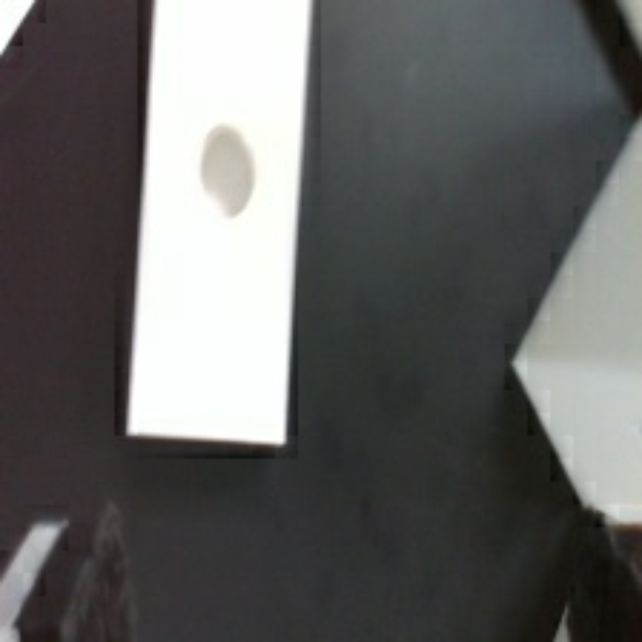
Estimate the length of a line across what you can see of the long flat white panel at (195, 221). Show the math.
Actual span ≈ 5.8 cm
Opposite edges: (141, 218), (296, 227)
Apparent span = sqrt((296 - 141)^2 + (227 - 218)^2) = 155 px
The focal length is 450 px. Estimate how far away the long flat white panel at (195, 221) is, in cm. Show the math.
Distance = focal length * actual span / apparent span = 450 * 5.8 / 155 = 16.8 cm
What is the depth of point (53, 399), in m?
0.192
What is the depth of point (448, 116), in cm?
22.7
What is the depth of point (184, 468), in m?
0.201
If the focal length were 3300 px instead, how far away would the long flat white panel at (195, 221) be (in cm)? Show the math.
Distance = focal length * actual span / apparent span = 3300 * 5.8 / 155 = 123.5 cm
